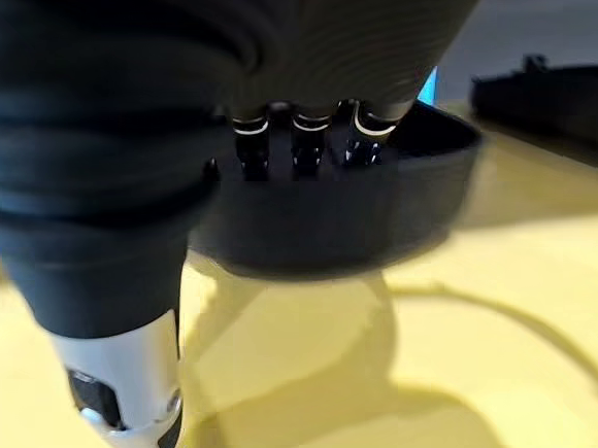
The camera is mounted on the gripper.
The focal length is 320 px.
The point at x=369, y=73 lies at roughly 8.3 cm from the camera.
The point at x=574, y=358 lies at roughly 12.2 cm from the camera.
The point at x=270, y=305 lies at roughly 14.0 cm from the camera.
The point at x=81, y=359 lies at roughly 6.5 cm from the camera.
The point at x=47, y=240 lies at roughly 5.1 cm from the camera.
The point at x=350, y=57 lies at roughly 7.7 cm from the camera.
